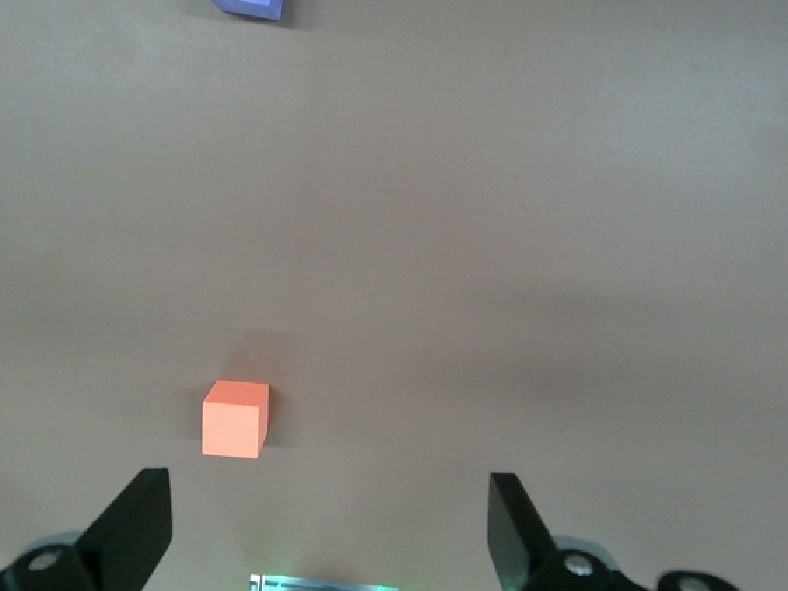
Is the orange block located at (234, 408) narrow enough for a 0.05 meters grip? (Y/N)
N

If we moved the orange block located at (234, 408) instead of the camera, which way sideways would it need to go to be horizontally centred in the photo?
right

